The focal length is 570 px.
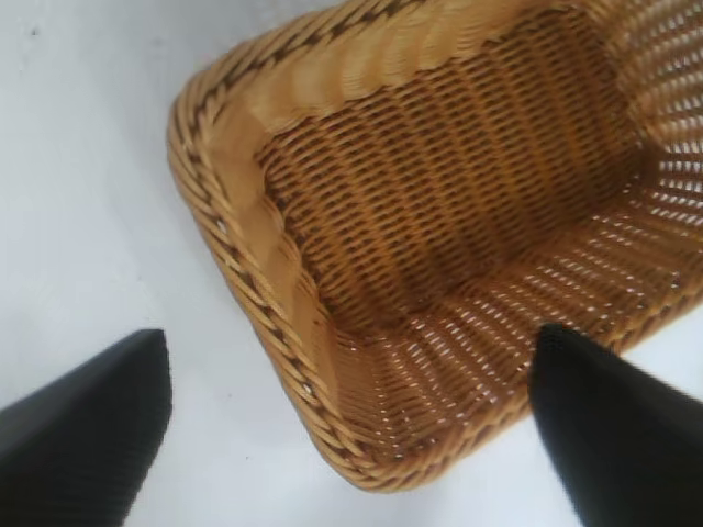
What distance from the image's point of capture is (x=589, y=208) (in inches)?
12.90

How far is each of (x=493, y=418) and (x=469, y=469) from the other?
0.136 metres

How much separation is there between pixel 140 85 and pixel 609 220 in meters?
0.261

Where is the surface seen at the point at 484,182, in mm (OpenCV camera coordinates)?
(69, -36, 309)

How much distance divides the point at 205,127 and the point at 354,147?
0.339 feet

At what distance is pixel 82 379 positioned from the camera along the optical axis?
0.310 ft

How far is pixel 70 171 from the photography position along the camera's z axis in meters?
0.274

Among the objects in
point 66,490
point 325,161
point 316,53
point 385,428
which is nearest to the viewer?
point 66,490

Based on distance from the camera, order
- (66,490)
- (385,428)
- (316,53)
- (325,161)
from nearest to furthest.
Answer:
(66,490)
(316,53)
(385,428)
(325,161)

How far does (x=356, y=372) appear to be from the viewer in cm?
27.4

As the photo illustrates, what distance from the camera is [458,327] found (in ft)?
0.966

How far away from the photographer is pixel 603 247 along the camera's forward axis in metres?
0.307

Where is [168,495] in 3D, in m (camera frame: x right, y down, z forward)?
(-0.100, 0.131, 0.302)

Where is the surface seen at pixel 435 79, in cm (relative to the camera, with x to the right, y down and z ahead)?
(4.0, -8.7, 29.4)

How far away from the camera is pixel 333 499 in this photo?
32.8 centimetres

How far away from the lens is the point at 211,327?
0.300 metres

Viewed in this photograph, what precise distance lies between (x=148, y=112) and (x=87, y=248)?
73 mm

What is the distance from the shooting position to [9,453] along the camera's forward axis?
0.233 ft

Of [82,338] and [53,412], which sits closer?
[53,412]

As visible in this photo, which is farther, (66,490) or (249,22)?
(249,22)

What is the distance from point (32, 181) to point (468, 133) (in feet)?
0.709

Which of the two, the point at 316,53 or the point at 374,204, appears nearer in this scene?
the point at 316,53

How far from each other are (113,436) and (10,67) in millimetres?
233
